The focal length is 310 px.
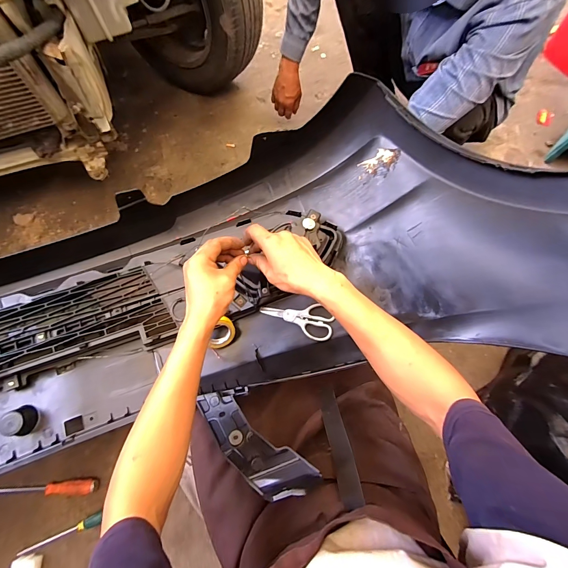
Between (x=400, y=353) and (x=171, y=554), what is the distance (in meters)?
0.794

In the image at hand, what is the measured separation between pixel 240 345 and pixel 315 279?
302 mm

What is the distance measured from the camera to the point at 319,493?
1.460 ft

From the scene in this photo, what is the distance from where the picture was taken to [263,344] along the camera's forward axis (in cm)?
63.2

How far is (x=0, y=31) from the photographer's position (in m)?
0.544

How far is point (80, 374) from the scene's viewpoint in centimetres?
61.4

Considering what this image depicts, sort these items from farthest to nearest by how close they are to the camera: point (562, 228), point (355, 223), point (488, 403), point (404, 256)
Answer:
point (488, 403) → point (355, 223) → point (404, 256) → point (562, 228)

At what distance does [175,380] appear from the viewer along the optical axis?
373 mm

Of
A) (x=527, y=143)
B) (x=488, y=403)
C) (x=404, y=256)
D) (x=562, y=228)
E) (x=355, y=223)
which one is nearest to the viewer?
(x=562, y=228)

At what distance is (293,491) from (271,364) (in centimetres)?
25.4

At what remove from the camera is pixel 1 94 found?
64.2cm

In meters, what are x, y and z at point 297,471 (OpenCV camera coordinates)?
(0.018, 0.251, 0.415)

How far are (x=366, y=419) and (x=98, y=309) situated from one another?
0.568 metres

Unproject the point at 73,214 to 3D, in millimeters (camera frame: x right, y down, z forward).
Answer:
(-734, -243, 1078)

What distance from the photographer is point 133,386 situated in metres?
0.627

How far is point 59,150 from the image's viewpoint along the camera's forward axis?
828mm

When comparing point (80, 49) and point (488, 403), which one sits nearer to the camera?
point (80, 49)

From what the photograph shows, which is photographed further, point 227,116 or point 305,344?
point 227,116

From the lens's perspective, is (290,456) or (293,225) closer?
(290,456)

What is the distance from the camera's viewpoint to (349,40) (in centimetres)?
97.5

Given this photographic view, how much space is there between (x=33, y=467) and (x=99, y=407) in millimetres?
434

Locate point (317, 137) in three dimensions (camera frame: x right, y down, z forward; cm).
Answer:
(6.9, -30.4, 64.3)

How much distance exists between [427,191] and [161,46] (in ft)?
3.937
